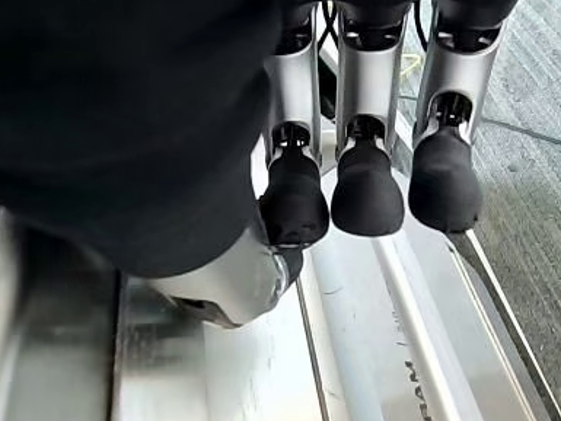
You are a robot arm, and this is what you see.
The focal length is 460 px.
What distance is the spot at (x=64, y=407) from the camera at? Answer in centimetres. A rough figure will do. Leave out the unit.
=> 12
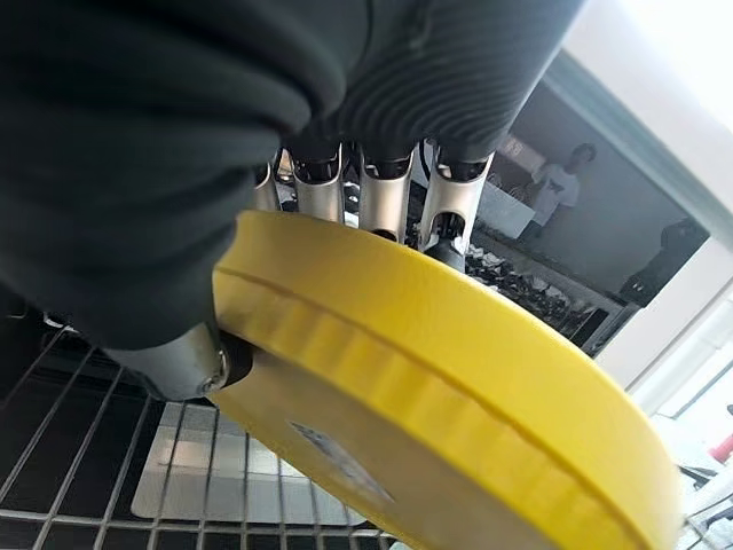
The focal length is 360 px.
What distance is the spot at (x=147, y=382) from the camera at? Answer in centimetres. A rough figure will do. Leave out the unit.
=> 8
